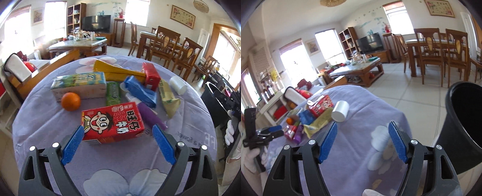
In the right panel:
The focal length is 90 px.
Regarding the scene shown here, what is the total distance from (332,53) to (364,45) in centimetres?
151.0

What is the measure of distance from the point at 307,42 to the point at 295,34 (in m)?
0.701

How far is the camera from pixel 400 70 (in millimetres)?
2282

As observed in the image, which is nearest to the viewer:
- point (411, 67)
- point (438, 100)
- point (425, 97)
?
point (438, 100)

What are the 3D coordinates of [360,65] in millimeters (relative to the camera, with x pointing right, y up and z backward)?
(-41, 848, -2127)

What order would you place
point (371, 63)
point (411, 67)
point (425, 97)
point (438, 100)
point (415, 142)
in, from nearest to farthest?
point (415, 142) < point (438, 100) < point (425, 97) < point (411, 67) < point (371, 63)

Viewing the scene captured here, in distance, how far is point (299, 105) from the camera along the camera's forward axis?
48.8 cm

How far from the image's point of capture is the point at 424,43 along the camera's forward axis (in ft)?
3.375

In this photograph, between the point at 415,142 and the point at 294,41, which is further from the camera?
the point at 294,41

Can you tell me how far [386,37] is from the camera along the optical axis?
266.5 centimetres

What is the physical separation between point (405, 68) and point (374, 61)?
2.534ft

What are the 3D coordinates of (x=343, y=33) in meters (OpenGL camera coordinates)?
(-0.916, 3.242, -3.612)

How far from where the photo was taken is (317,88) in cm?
213.2

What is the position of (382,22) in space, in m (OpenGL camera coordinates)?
(0.797, 3.018, -2.548)

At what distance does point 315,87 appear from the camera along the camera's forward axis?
7.832 feet

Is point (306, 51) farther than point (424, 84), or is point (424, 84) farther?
point (306, 51)

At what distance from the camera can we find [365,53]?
366.4cm

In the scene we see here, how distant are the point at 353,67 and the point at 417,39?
61.69 inches

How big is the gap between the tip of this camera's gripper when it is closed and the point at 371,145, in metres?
0.060

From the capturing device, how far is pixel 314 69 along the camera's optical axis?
330.7 cm

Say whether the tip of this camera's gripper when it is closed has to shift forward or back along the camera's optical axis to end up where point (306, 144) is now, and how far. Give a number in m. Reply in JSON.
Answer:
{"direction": "back", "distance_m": 0.066}

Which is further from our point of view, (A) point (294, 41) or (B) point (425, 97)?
(A) point (294, 41)

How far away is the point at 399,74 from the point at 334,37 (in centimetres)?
366.6

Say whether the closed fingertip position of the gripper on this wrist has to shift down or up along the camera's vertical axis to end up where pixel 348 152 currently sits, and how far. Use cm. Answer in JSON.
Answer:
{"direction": "down", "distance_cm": 6.4}

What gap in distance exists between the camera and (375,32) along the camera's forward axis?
303.5 centimetres

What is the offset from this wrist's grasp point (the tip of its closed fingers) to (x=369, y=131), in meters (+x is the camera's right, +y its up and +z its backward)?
(0.014, -0.028, -0.064)

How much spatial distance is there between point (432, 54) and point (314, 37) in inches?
165.34
